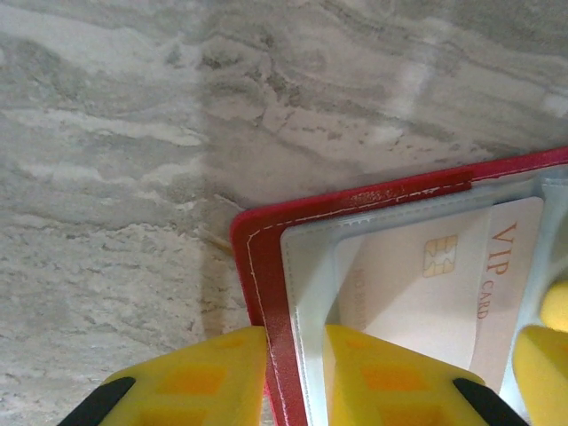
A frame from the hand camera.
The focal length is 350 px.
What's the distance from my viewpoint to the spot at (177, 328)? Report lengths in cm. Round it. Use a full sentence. The spot at (177, 328) appears at a camera distance of 9 centimetres.
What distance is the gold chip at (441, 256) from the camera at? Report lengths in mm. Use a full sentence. The gold chip at (441, 256) is at a depth of 89 millimetres.
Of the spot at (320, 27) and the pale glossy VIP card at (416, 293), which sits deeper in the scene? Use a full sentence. Comparing the pale glossy VIP card at (416, 293) and the spot at (320, 27), the more distant object is the pale glossy VIP card at (416, 293).
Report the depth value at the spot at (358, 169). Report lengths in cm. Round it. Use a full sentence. The distance between the lens and the spot at (358, 169) is 8 centimetres.
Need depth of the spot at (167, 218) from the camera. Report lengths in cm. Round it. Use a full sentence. The camera is separated from the spot at (167, 218) by 7 centimetres.
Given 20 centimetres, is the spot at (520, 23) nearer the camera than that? yes
